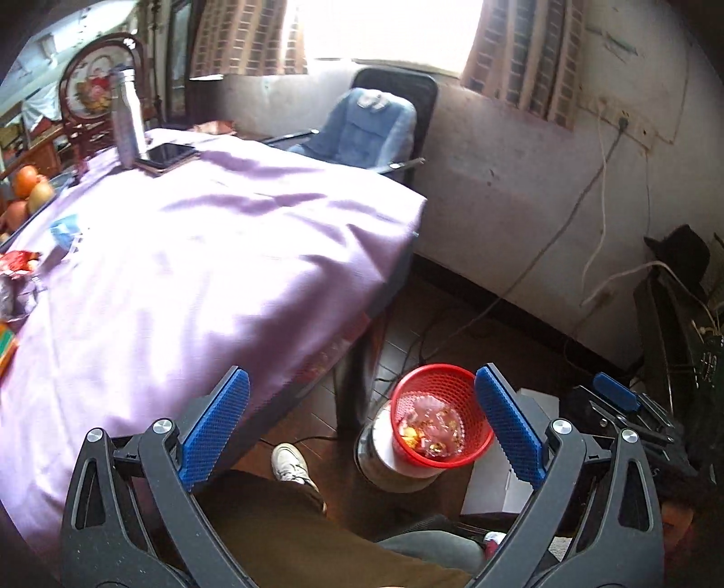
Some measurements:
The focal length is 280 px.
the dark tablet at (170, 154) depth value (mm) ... 362
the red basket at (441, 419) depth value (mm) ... 539
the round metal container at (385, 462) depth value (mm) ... 530
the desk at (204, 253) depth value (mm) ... 197
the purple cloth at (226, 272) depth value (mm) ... 182
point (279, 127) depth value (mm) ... 1262
